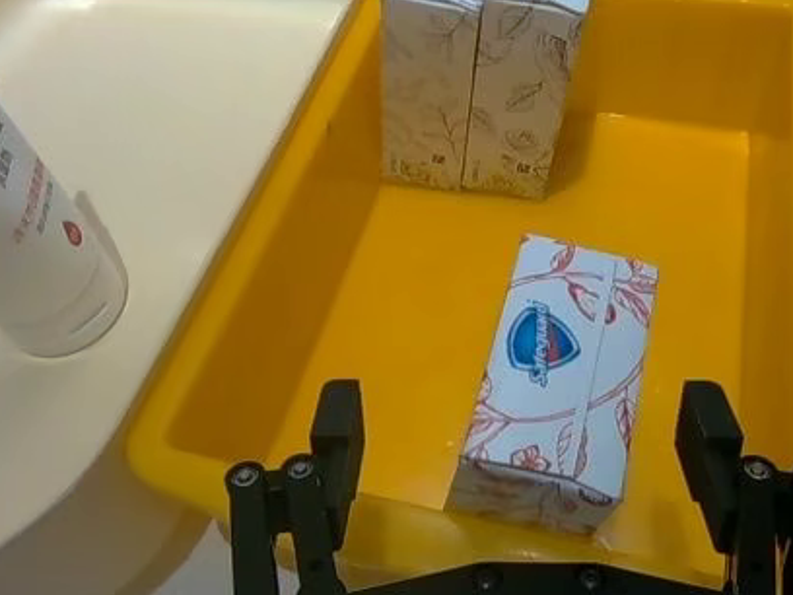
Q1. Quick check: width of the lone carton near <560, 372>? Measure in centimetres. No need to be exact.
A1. 3

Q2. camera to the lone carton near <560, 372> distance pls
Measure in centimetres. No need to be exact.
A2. 17

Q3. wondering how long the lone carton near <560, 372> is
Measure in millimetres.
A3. 65

